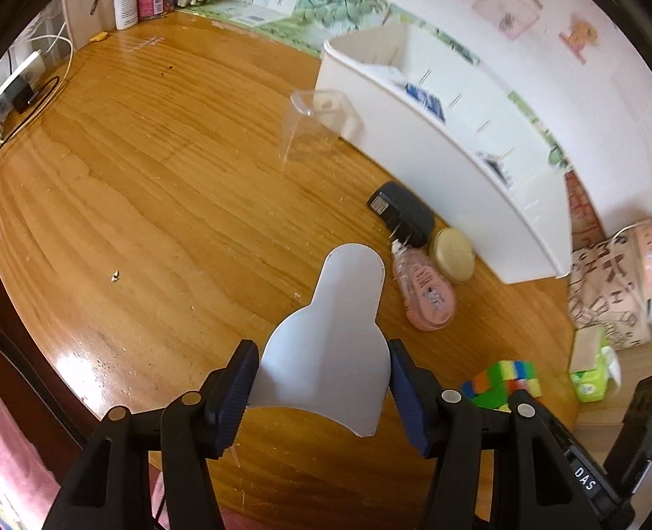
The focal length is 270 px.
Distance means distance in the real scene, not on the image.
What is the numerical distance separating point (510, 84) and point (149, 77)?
0.470m

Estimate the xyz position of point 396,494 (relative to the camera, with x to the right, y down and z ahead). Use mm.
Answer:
(63, 198, 163)

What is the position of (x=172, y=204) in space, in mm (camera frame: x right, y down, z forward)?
(-117, -48, 178)

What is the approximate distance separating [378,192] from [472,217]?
95 mm

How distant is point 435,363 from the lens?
0.208 meters

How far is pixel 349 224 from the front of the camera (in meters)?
0.219

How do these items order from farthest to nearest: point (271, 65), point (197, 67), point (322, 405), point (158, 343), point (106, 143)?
point (271, 65), point (197, 67), point (106, 143), point (158, 343), point (322, 405)

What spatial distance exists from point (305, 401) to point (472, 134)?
42.7 cm

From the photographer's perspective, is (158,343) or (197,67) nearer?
(158,343)

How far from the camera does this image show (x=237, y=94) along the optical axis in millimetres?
227

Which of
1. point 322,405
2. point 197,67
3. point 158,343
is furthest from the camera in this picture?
point 197,67

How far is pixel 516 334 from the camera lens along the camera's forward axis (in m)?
0.254

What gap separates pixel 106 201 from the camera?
160mm

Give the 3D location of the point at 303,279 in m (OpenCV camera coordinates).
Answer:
(-0.016, 0.011, 0.194)

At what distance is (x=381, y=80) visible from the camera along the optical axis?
163 millimetres

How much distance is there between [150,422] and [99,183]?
0.209m

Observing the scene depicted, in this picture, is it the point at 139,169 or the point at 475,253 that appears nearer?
the point at 139,169

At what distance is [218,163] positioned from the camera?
199mm

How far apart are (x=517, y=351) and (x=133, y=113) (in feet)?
1.627

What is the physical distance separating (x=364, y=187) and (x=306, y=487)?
255mm

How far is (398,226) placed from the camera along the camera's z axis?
0.214 meters

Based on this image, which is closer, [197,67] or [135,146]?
[135,146]

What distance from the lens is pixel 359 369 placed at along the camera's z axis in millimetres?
94
